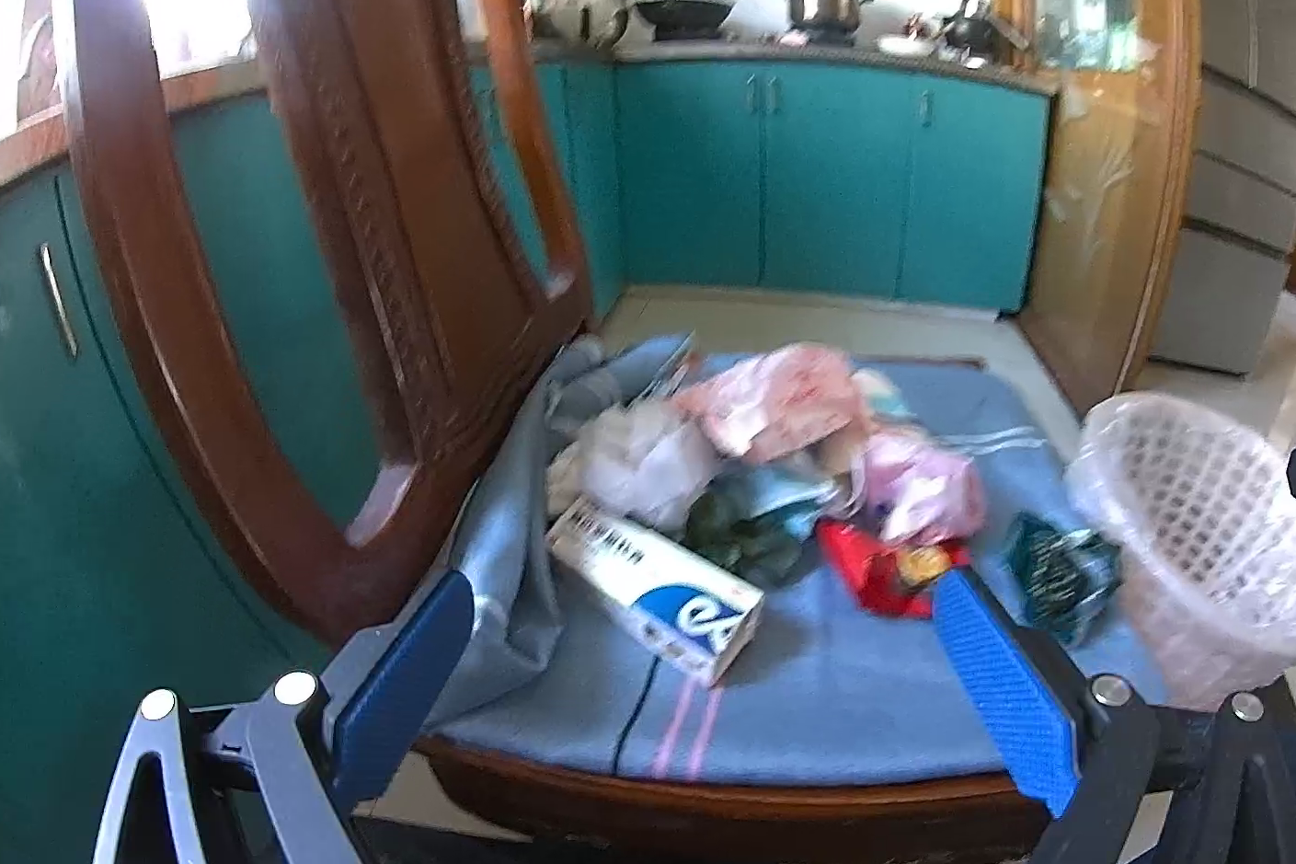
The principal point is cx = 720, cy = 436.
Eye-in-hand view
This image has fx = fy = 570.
Prompt: Where in 3D space is the dark green crumpled packet, relative to the camera? Use the camera axes x right, y down, z forward and give the answer in cm.
Response: (19.2, 8.5, 24.8)

Prompt: Tell me the x, y and z of the red wrapper as seen from the camera, in cm, with x right, y down, z forward.
Response: (9.2, 8.3, 27.8)

